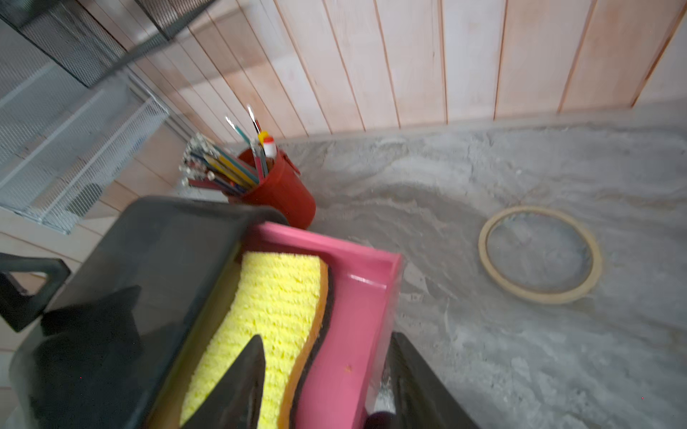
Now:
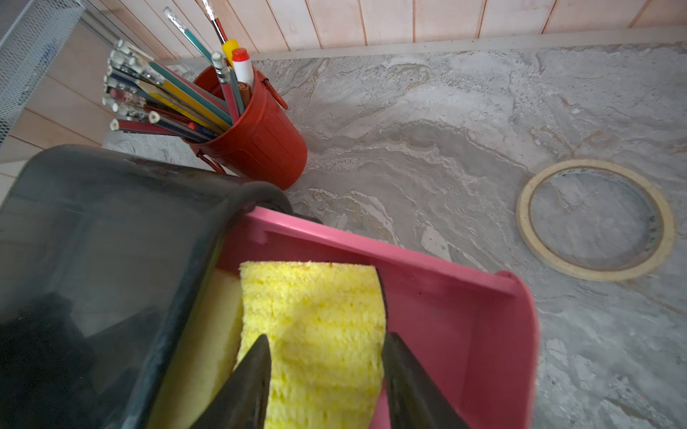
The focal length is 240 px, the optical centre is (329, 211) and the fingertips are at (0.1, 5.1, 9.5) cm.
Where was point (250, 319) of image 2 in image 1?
[242, 285]
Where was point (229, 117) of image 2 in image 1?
[257, 178]
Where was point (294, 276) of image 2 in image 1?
[271, 261]
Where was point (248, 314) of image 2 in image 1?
[241, 282]
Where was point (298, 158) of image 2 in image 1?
[308, 209]
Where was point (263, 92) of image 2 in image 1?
[282, 163]
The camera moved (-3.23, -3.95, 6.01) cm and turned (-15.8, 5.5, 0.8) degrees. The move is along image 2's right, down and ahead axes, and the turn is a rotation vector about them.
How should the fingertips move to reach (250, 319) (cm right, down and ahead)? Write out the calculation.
In image 1: (242, 285)
Lens distortion: small
Corrected for the turn = (242, 285) rotated by (15.8, -5.5, -0.8) degrees = (220, 219)
Parallax in y = 219 - 319 = -100 px
Pixels from centre = 219 - 211 = 8 px
Depth = (focal length · move down - pixels from centre · move ahead) / parallax = (240 · (-3.95) - 8 · 6.01) / (-100) = (-948 - 48.08) / (-100) = -996.08 / (-100) = 10.0 cm
Right of the camera ≈ -3.3 cm
Down from the camera ≈ 4.2 cm
Offset = (right, down, depth) - fingertips = (-3.3, 4.2, 10.0) - (0.1, 5.1, 9.5) = (-3.4, -0.9, 0.5) cm
Between the fingers? maybe
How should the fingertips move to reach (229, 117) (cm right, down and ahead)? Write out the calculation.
In image 1: (257, 178)
Lens distortion: small, but non-square pixels can throw off triangulation
Depth ≈ 23.0 cm
Right of the camera ≈ -9.6 cm
Down from the camera ≈ -8.5 cm
Offset = (right, down, depth) - fingertips = (-9.6, -8.5, 23.0) - (0.1, 5.1, 9.5) = (-9.7, -13.6, 13.5) cm
Between the fingers? no
